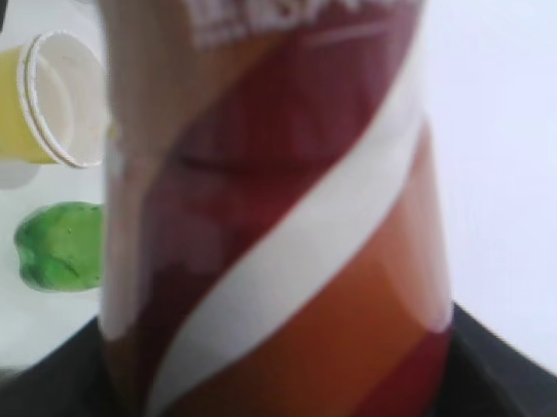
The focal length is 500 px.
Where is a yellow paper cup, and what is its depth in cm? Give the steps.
Location: (32, 105)
Opposite edges: (32, 41), (32, 162)
Apparent span = 162 - 41 = 121 px
Real span: about 6.3 cm
Distance from the camera = focal length * real span / apparent span = 500 * 6.3 / 121 = 26.0 cm
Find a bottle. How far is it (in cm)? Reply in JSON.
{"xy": [276, 320], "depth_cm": 6.9}
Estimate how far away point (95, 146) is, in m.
0.32
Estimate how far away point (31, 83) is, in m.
0.26
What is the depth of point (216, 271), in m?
0.07
